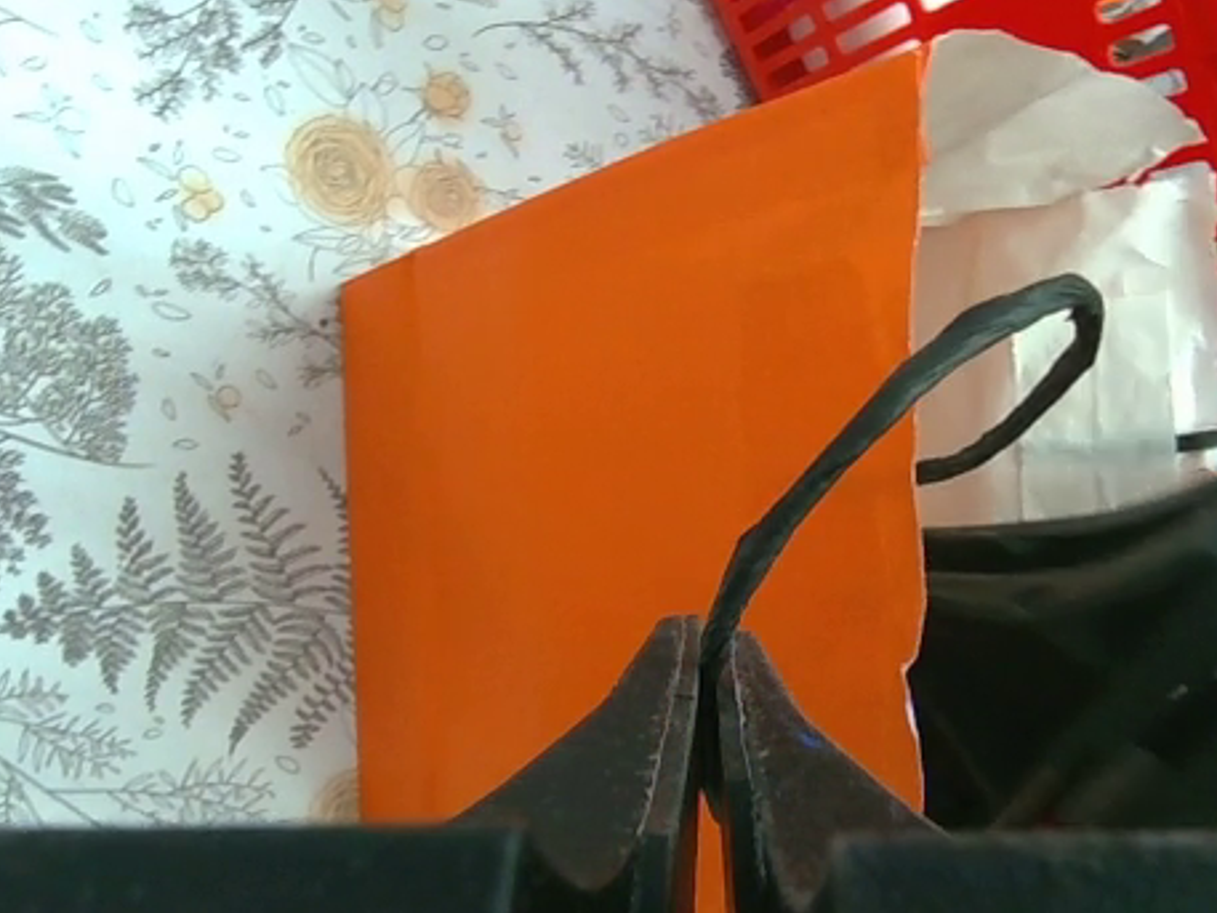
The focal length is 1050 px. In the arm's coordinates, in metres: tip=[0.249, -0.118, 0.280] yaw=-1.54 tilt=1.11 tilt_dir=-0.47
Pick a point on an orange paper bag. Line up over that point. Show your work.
Orange paper bag: at (595, 379)
Where the gripper would land: (163, 594)
Error right in the image ≈ 0.050 m
Error up in the image ≈ 0.055 m
Image right, in the arm's axes = (cos(yaw), sin(yaw)) = (cos(-1.54), sin(-1.54)) = (0.031, -1.000)
Image up, in the arm's axes = (-sin(yaw), cos(yaw)) = (1.000, 0.031)
Move = error right * image right + error up * image up = 0.050 * (0.031, -1.000) + 0.055 * (1.000, 0.031) = (0.057, -0.048) m
Target = tip + move = (0.249, -0.118) + (0.057, -0.048) = (0.306, -0.166) m
Length of the move = sqrt(0.057^2 + (-0.048)^2) = 0.075 m
Lined up before the move (within 0.02 m)? 0.075 >= 0.02, so no
